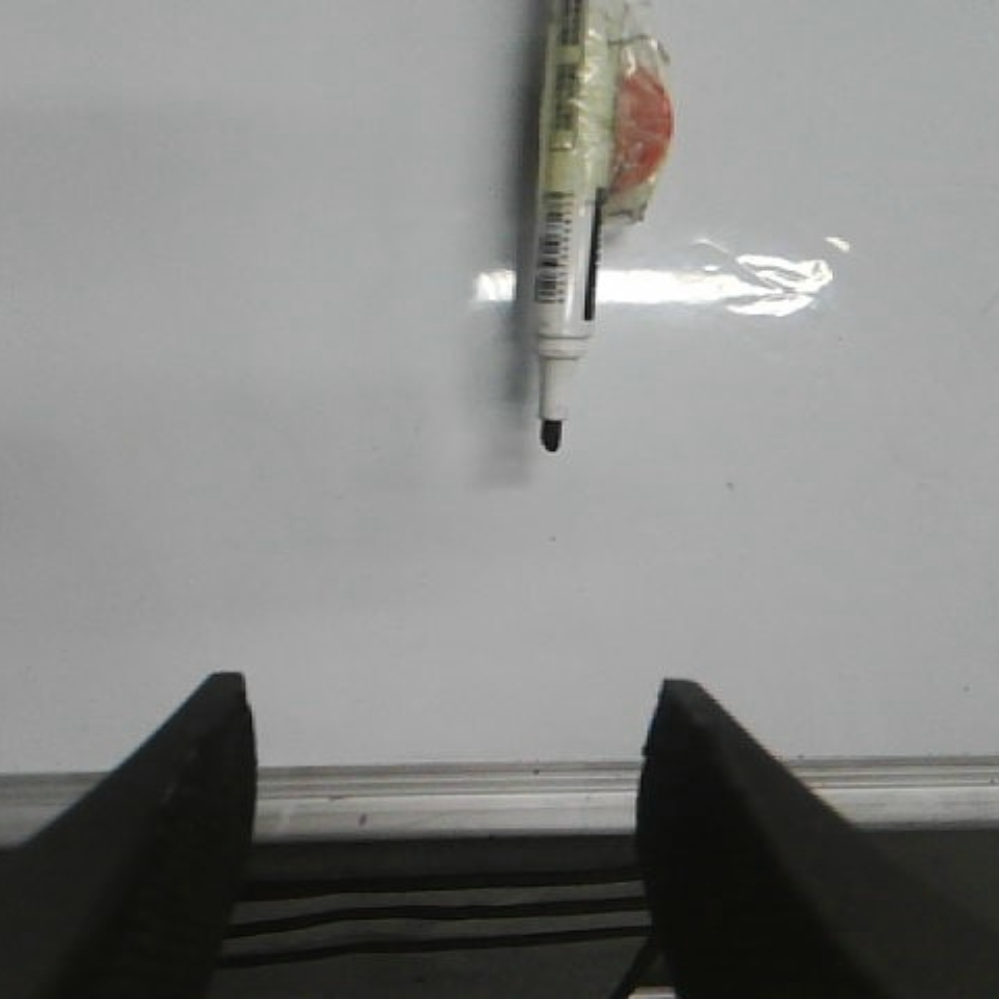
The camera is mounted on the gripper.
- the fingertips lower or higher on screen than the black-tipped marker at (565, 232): lower
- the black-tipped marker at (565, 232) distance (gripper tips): 13.5 centimetres
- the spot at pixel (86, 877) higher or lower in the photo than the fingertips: lower
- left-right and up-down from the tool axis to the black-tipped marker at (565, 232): right: 2.5 centimetres, up: 4.0 centimetres
